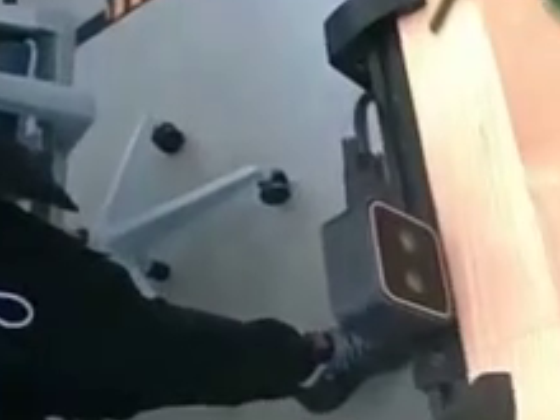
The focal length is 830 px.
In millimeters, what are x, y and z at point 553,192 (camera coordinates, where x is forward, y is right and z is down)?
(315, 109, -8)

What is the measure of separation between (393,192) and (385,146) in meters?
0.027

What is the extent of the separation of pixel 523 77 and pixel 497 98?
0.55 inches

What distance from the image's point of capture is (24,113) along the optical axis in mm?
1245

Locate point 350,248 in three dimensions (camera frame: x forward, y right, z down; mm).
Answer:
(302, 26, 14)

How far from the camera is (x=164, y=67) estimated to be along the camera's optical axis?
6.129 ft

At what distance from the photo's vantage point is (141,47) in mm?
1953

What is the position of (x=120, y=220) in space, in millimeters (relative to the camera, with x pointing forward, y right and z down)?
(1714, -289, 23)

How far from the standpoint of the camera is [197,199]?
1553 millimetres

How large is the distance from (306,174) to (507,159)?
112.6 centimetres

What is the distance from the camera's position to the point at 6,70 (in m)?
1.306

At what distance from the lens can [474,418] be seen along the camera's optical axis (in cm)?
8.3

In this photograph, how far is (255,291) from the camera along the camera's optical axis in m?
1.443

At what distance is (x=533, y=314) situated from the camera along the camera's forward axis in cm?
30.2

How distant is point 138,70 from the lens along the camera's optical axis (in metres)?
1.922
